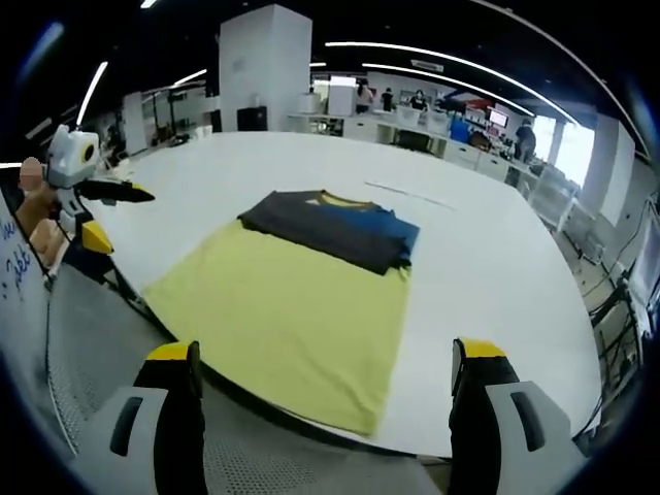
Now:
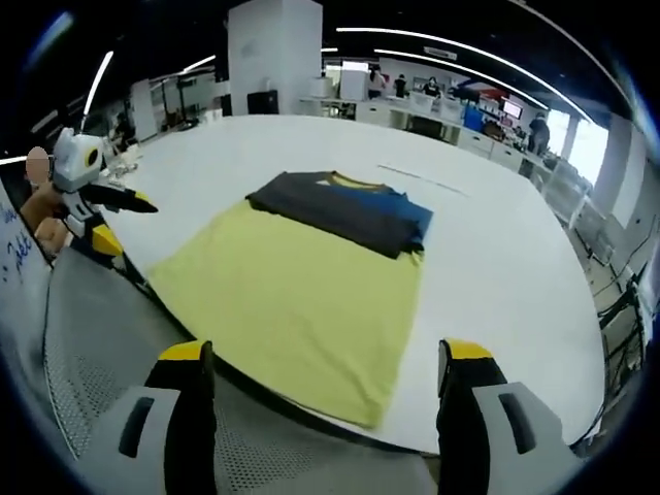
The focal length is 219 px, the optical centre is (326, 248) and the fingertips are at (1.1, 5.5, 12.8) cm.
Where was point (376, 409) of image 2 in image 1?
[371, 417]
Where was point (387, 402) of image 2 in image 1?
[381, 411]
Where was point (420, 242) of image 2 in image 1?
[407, 258]
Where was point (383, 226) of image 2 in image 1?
[370, 244]
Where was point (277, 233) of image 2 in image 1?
[269, 253]
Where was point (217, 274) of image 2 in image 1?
[211, 294]
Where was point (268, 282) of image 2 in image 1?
[261, 300]
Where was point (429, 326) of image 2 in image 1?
[417, 339]
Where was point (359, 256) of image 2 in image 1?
[348, 273]
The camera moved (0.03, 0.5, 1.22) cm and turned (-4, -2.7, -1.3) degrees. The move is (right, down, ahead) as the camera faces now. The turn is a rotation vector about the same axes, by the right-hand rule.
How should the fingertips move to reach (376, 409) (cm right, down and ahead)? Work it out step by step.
In image 1: (371, 417)
Lens distortion: too large to triangulate
Depth by eye ≈ 16.1 cm
Right of the camera ≈ 4.8 cm
Down from the camera ≈ 15.2 cm
Offset = (right, down, depth) - fingertips = (4.8, 15.2, 16.1) - (1.1, 5.5, 12.8) = (3.7, 9.7, 3.3) cm
Would the fingertips close on that exact spot? no
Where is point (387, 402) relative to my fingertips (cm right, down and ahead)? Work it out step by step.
In image 1: (381, 411)
Lens distortion: too large to triangulate
Depth by eye ≈ 16.6 cm
Right of the camera ≈ 5.9 cm
Down from the camera ≈ 14.8 cm
Offset = (right, down, depth) - fingertips = (5.9, 14.8, 16.6) - (1.1, 5.5, 12.8) = (4.8, 9.3, 3.8) cm
Would the fingertips close on that exact spot? no
